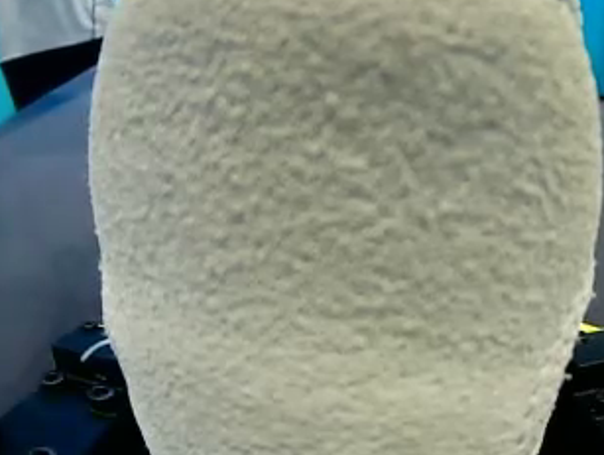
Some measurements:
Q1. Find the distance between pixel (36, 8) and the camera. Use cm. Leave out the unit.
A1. 77.2

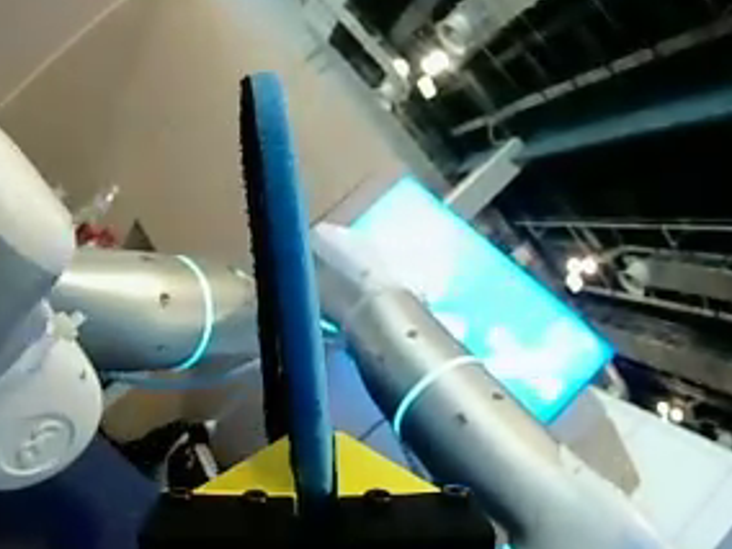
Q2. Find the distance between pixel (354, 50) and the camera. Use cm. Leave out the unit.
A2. 786.9

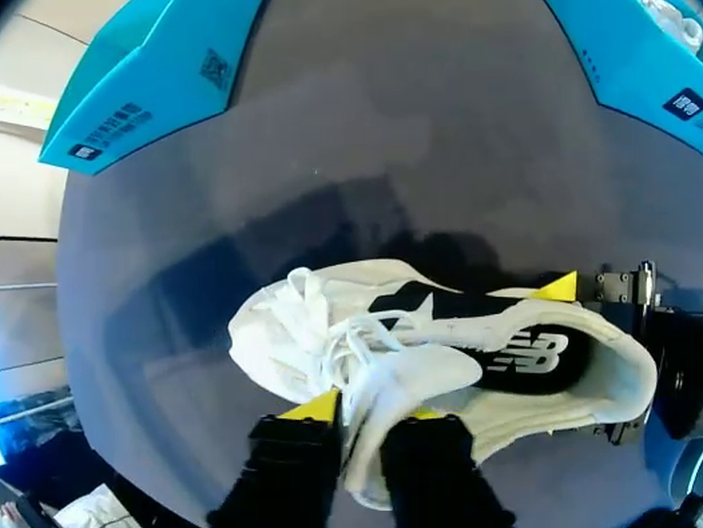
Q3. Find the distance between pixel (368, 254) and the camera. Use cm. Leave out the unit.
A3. 22.6

